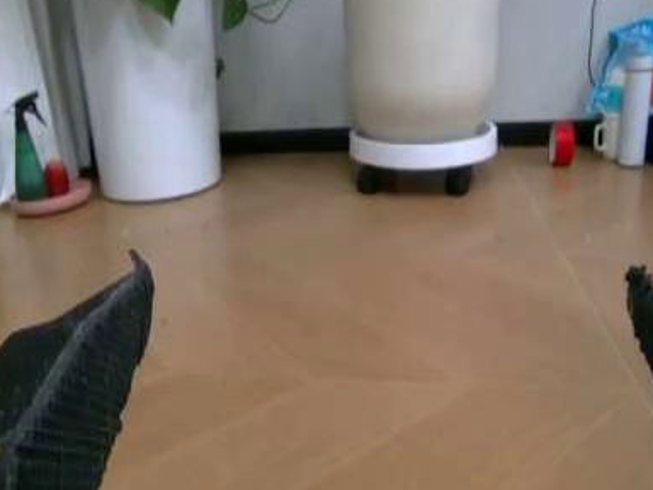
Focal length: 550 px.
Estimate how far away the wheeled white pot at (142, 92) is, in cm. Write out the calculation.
Actual span ≈ 33.7 cm
Opposite edges: (87, 96), (215, 88)
Apparent span = √((215 − 87)² + (96 − 88)²) = 128 px
Distance from the camera = focal length × actual span / apparent span = 550 × 33.7 / 128 = 144.8 cm
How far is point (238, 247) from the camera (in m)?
1.187
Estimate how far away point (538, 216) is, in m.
1.243
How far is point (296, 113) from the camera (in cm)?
193.4
